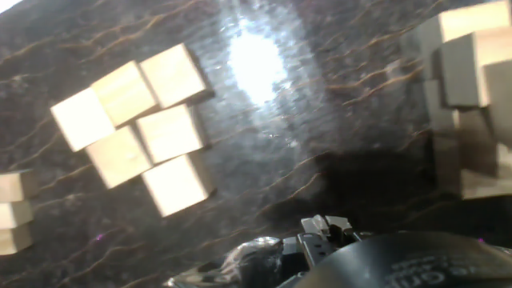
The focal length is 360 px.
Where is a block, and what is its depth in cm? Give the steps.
Location: (81, 116)
Opposite edges: (70, 97), (94, 142)
Size in pixels = √((94 − 70)² + (142 − 97)²) = 51 px
True size ≈ 5.0 cm
Distance = focal length × true size ÷ size in pixels = 360 × 5.0 ÷ 51 = 35.3 cm
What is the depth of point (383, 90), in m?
0.39
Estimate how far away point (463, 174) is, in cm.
34.0
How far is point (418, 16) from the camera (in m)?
0.38
